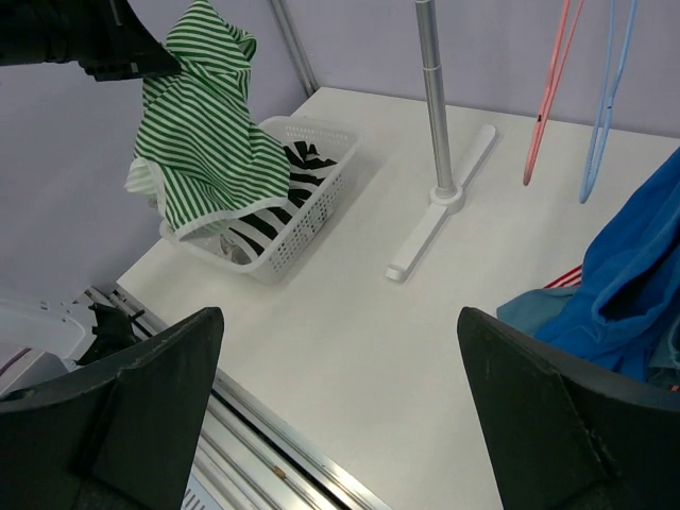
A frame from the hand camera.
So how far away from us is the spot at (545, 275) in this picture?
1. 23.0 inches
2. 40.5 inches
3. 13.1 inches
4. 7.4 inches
1.
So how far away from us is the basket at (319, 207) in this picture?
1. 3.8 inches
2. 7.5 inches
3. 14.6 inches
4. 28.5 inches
4.
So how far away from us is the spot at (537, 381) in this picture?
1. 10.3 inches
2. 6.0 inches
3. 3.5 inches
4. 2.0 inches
3.
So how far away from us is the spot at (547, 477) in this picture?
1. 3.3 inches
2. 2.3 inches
1.
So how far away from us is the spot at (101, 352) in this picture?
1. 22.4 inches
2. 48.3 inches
1.
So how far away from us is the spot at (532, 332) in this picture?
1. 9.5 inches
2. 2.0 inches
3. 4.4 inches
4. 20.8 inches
4.
